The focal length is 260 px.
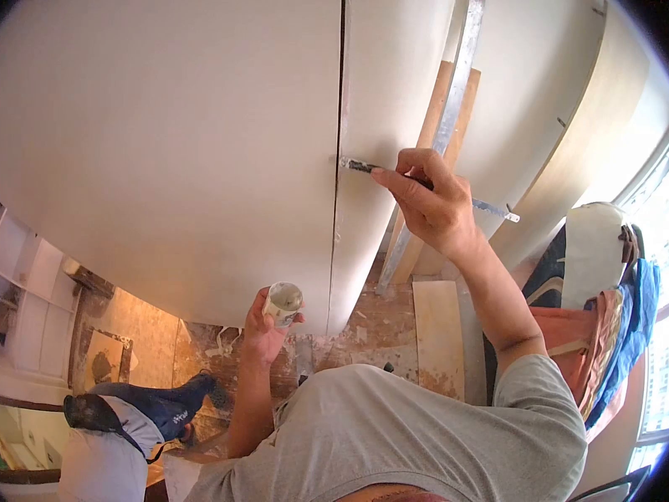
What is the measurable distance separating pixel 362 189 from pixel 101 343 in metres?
2.370

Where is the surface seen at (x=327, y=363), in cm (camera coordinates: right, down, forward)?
(-4.0, 71.0, 152.2)

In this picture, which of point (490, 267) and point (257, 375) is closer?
point (490, 267)

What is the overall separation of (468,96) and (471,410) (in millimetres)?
936

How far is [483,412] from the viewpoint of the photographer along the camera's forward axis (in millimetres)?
239

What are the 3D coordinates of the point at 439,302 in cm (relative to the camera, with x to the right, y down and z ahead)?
(74.1, 35.9, 169.0)

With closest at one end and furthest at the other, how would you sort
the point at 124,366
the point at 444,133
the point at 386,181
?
the point at 386,181 → the point at 444,133 → the point at 124,366

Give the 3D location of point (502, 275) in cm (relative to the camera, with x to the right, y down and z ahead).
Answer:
(24.3, 3.3, 31.4)

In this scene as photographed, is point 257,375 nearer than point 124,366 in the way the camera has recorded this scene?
Yes

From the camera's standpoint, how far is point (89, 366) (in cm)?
120.9

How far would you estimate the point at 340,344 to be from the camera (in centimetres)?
158.8

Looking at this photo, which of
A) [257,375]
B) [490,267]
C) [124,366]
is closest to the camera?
[490,267]

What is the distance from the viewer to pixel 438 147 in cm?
84.4

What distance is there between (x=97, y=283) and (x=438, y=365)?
2700 millimetres

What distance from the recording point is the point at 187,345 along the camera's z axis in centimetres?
151.8

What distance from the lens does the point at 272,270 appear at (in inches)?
58.81

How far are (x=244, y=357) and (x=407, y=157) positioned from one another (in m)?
0.421

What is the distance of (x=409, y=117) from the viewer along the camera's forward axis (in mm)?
262

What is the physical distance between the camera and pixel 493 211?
1.098 feet

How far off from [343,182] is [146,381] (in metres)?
1.979

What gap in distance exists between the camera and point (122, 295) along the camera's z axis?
1564 mm

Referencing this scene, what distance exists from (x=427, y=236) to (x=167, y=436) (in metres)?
1.085

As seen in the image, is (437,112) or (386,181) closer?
(386,181)
